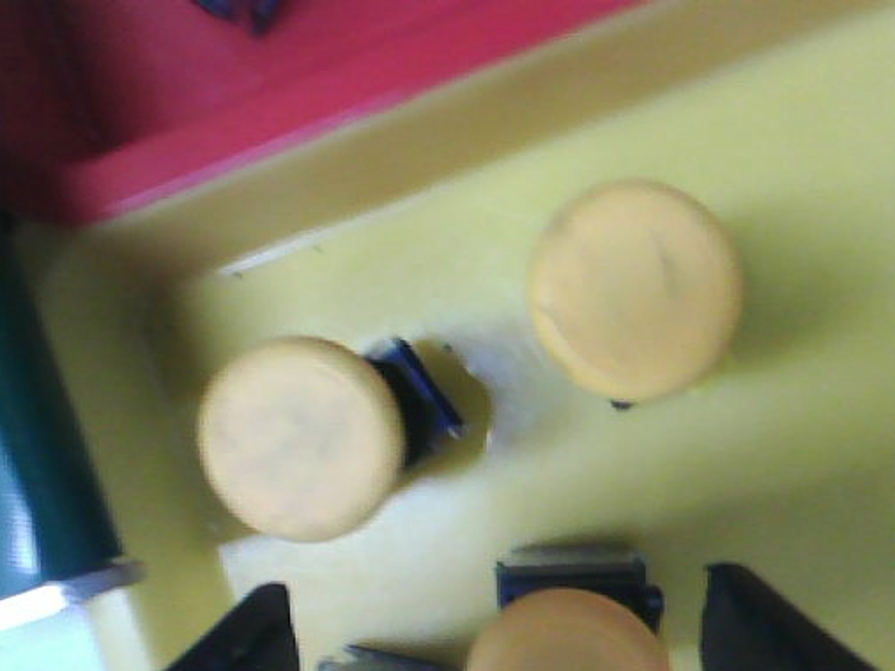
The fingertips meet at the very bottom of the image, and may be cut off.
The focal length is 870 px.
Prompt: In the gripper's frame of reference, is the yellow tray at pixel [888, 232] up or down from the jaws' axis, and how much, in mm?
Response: up by 34

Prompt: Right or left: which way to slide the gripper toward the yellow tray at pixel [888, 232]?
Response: right

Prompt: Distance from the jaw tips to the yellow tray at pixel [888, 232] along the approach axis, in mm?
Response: 125

